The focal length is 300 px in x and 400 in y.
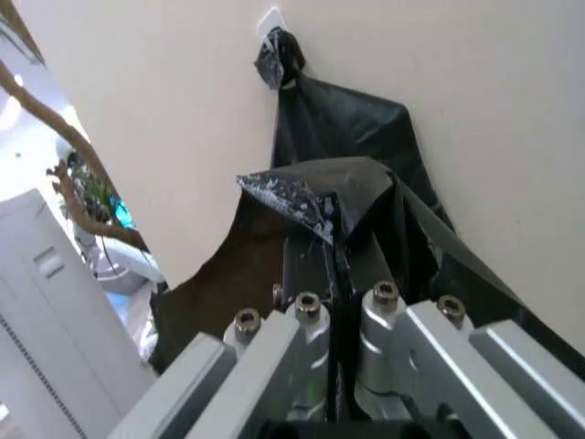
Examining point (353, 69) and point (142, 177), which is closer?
point (353, 69)

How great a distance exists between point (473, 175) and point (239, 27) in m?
0.42

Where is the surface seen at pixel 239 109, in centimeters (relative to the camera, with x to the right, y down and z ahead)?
(-9.5, -16.0, 56.3)

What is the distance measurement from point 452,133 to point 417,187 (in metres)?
0.08

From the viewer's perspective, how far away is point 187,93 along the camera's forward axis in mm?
593

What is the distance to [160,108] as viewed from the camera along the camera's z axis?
2.063 ft

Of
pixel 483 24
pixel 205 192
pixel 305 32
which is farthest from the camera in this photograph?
pixel 205 192

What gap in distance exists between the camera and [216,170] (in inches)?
24.82

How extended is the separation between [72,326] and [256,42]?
115.7cm

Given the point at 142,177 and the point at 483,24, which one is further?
the point at 142,177

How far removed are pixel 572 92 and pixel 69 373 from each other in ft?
5.00

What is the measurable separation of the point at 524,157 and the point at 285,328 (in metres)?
0.49

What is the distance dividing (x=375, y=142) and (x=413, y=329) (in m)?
0.41

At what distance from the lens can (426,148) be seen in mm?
463

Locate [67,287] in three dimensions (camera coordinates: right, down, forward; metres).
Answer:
(-0.881, 0.197, 1.163)

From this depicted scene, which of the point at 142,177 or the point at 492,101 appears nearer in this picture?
the point at 492,101

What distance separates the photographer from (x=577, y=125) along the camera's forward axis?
384mm

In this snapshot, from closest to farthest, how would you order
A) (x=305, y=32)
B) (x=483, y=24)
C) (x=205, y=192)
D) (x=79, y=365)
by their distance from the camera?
1. (x=483, y=24)
2. (x=305, y=32)
3. (x=205, y=192)
4. (x=79, y=365)

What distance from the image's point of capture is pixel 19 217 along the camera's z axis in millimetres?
1086

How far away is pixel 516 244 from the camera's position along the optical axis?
0.46m

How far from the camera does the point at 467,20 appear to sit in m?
0.39

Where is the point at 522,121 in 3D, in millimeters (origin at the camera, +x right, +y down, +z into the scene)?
(323, -104, 405)

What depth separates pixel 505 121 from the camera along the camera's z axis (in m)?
0.41
